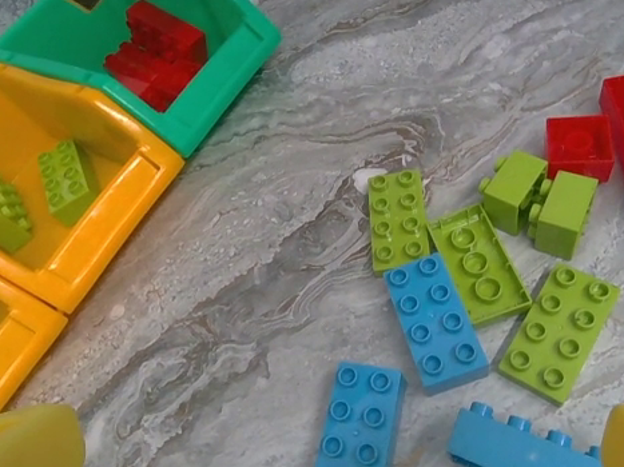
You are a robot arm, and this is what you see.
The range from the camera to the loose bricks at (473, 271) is 265 mm.
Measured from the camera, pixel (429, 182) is 316 mm away.
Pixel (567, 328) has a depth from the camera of 240 mm.
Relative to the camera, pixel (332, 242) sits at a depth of 315 mm.
